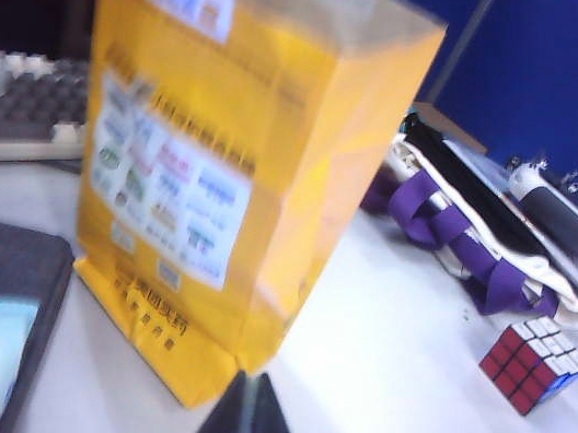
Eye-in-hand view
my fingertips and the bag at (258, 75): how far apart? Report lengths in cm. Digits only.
14.1
